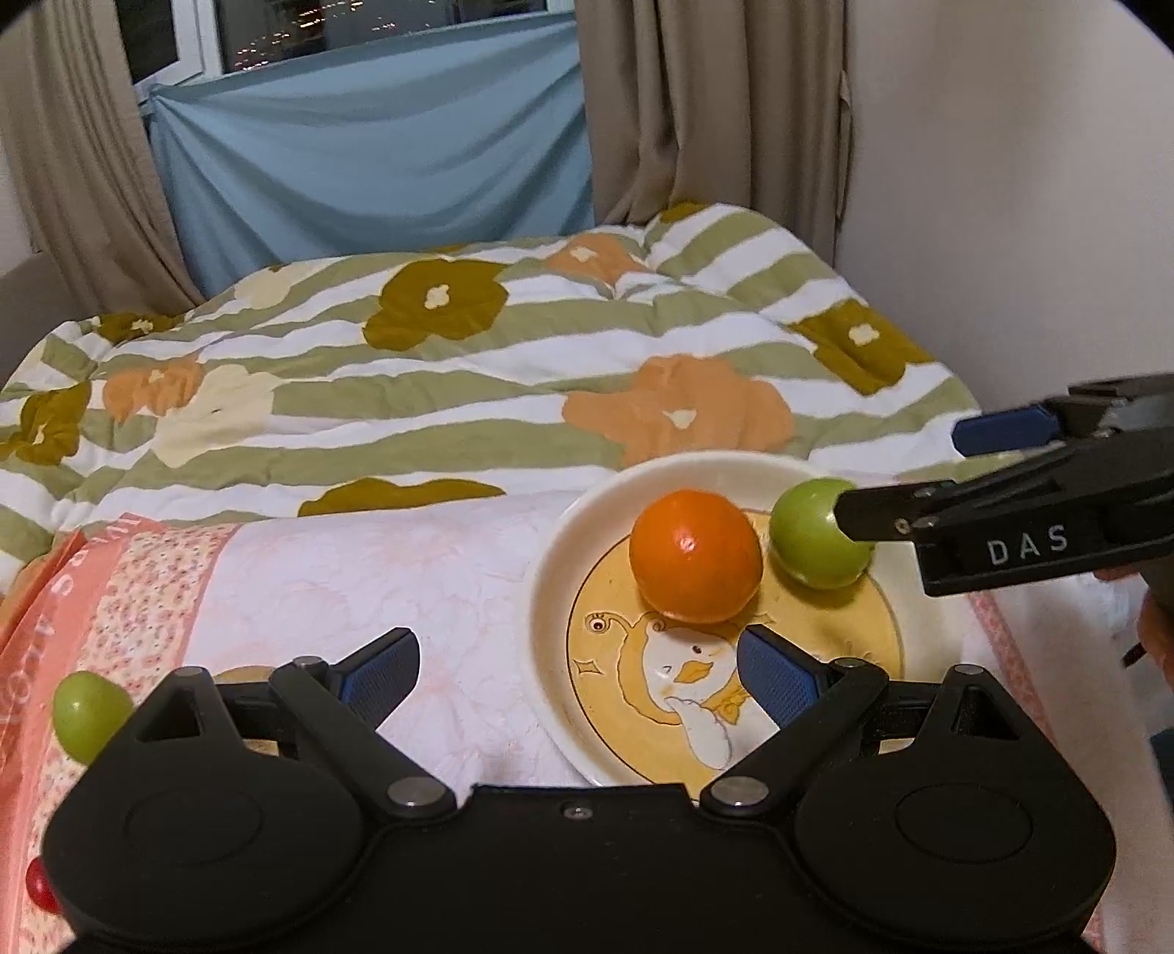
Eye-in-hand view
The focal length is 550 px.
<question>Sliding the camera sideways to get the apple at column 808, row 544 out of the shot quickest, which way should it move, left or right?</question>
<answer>left</answer>
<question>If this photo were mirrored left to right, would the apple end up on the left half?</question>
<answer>yes</answer>
